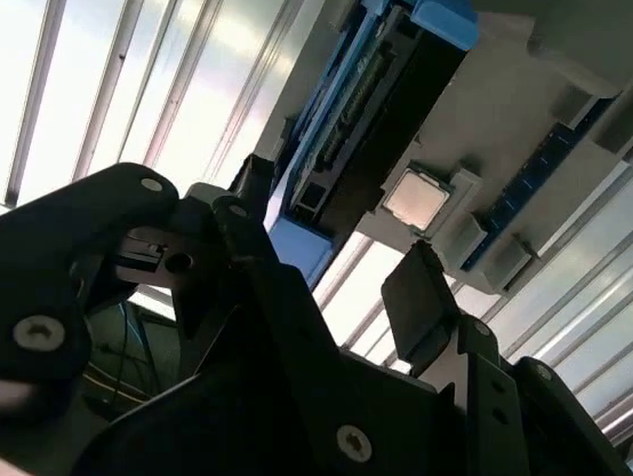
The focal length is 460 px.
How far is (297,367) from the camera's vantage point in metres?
0.071

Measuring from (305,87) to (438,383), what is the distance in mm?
209

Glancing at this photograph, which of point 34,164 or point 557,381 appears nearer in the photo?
point 557,381

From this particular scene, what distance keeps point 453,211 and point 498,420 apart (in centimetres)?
22.6

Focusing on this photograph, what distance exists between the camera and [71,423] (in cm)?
6.0

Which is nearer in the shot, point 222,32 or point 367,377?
point 367,377

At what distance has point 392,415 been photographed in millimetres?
83

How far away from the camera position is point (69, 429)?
5.9cm

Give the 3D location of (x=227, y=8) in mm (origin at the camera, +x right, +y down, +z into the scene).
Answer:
(-51, -131, 260)

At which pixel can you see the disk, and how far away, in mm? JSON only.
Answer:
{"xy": [367, 113], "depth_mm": 132}

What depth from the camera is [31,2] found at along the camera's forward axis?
26.1 cm

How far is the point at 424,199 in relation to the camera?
0.294 meters

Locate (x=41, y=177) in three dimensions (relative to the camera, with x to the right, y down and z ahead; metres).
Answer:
(-0.194, -0.042, 0.315)

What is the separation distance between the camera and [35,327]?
6.0 cm

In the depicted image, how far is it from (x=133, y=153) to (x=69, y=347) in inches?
10.67

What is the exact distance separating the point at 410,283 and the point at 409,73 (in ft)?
0.200

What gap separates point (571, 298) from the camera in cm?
35.1

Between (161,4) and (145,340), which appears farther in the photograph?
(145,340)
